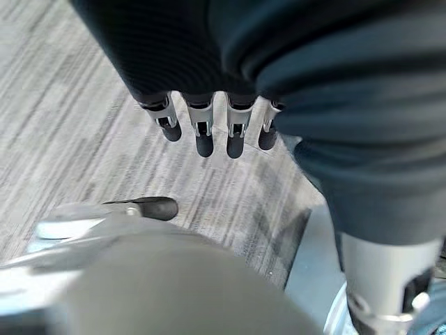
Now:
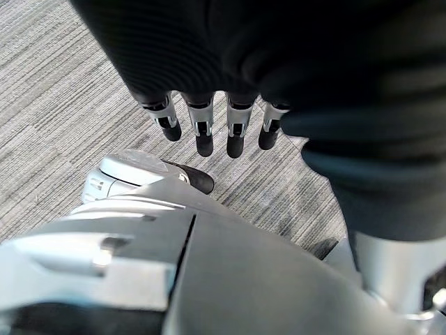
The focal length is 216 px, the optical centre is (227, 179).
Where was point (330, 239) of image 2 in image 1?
[304, 210]
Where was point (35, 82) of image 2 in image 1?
out of view
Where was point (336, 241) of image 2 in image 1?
[310, 209]
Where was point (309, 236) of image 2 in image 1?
[285, 216]
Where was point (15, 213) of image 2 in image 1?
out of view
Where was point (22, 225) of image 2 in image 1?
out of view
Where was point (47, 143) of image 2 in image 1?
out of view
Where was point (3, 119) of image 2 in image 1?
out of view
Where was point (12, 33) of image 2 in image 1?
out of view
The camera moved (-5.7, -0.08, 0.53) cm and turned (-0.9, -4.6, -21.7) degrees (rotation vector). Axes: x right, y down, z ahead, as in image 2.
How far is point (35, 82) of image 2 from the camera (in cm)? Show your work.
Match in image 1: out of view, so can't triangulate
Depth by eye ≈ 50.8 cm
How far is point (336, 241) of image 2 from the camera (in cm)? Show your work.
Match in image 1: (310, 209)
Lens distortion: small
Without the rotation = (310, 209) rotated by (0.9, 4.6, 21.7) degrees = (313, 239)
Shift in x = 313 - 336 = -23 px
Pixels from centre = 313 - 227 = 86 px
Depth = (focal length * move right - pixels from centre * move ahead) / shift = (216 * (-5.7) - 86 * 0.53) / (-23) = (-1231.2 - 45.58) / (-23) = -1276.78 / (-23) = 55.5 cm
